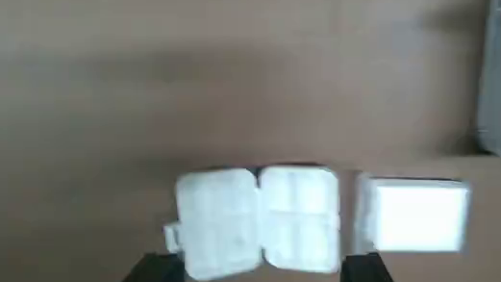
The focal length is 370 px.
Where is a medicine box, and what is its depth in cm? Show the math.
Pixel: (299, 213)
Edges: (165, 228), (338, 216)
Size in the image = sqrt((338 - 165)^2 + (228 - 216)^2) = 173 px
Actual size: about 16.7 cm
Distance = focal length * actual size / size in the image = 370 * 16.7 / 173 = 35.7 cm
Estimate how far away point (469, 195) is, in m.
0.39
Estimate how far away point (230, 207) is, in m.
0.37
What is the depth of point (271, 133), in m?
0.37
